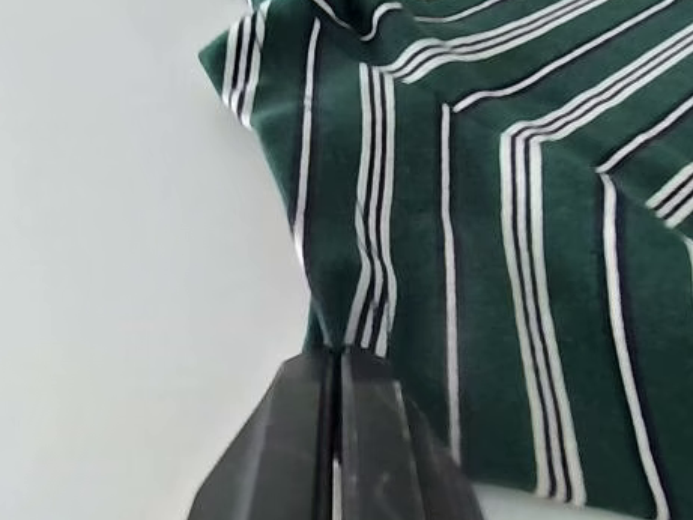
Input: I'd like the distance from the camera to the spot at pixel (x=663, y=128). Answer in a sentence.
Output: From where the picture was taken, the spot at pixel (x=663, y=128) is about 0.16 m away.
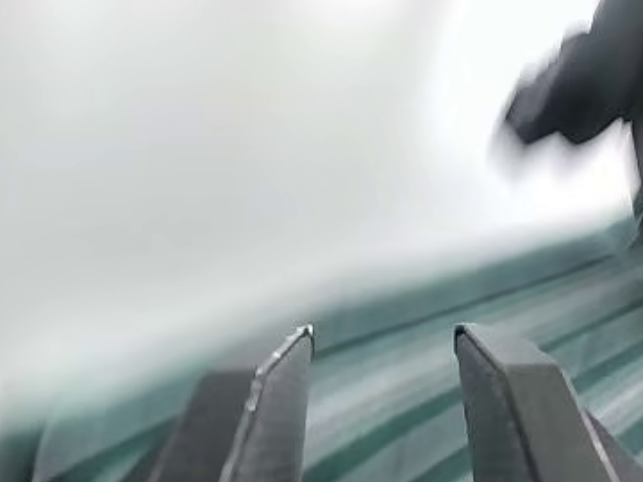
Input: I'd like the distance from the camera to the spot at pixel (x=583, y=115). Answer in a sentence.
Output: From where the picture was taken, the spot at pixel (x=583, y=115) is about 0.17 m away.
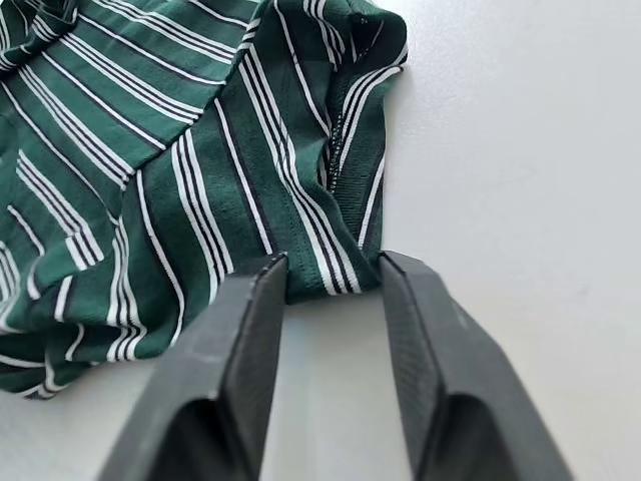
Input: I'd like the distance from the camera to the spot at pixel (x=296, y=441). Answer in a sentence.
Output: From where the picture was taken, the spot at pixel (x=296, y=441) is about 0.10 m away.
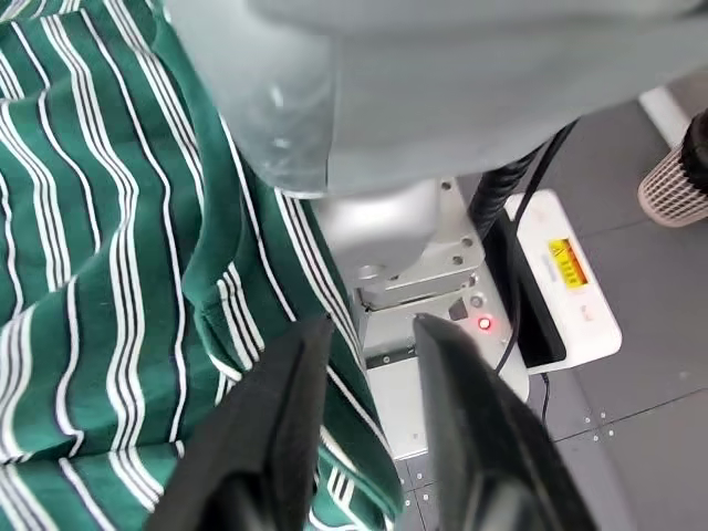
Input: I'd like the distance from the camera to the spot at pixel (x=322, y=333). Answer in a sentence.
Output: From where the picture was taken, the spot at pixel (x=322, y=333) is about 0.09 m away.
